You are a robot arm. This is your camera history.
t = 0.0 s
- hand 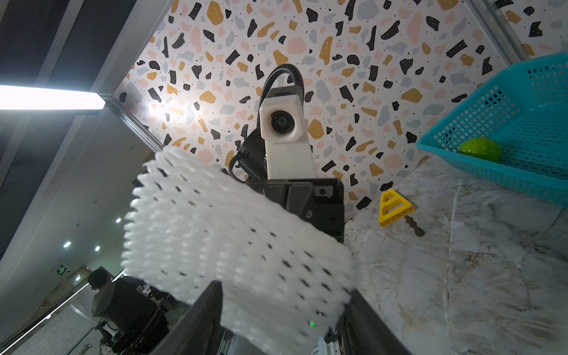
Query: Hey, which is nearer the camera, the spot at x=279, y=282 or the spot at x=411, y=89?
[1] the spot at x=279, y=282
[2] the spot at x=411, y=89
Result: 1
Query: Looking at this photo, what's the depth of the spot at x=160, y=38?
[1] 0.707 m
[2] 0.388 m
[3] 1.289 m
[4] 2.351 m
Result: 1
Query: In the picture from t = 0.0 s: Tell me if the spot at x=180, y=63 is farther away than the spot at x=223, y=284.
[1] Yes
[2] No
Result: 1
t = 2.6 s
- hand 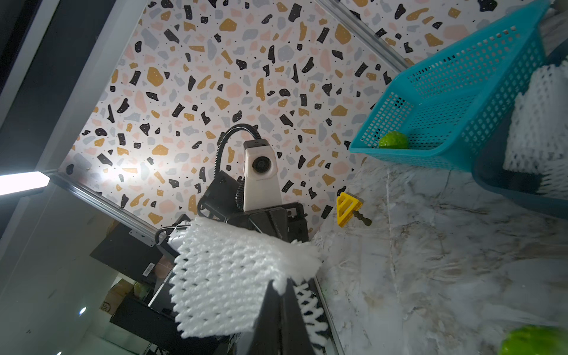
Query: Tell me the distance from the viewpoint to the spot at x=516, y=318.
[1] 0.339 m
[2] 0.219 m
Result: 2
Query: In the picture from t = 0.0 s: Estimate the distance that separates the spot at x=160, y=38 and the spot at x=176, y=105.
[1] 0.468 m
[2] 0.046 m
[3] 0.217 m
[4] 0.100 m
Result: 3
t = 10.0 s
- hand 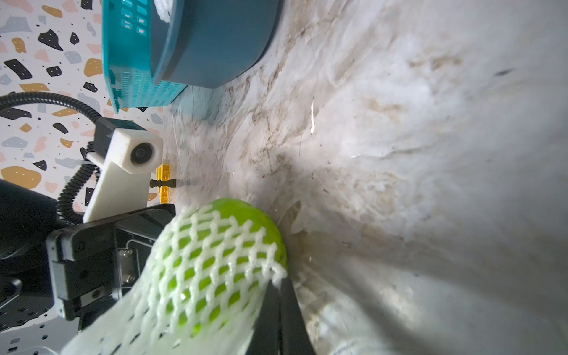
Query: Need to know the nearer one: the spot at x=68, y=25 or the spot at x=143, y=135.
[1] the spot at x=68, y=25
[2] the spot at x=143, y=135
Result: 2
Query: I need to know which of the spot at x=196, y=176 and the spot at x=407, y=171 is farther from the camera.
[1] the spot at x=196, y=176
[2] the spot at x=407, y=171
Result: 1
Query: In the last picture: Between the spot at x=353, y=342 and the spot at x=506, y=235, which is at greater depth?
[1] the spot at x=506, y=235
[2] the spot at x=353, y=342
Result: 2
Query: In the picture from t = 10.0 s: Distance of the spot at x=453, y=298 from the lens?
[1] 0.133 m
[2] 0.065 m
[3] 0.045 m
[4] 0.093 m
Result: 2
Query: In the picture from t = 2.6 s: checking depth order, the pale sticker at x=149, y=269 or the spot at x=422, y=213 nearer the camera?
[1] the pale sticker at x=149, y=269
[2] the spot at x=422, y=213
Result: 2
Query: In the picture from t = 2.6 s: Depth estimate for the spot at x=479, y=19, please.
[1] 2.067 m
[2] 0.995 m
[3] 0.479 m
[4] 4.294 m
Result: 3
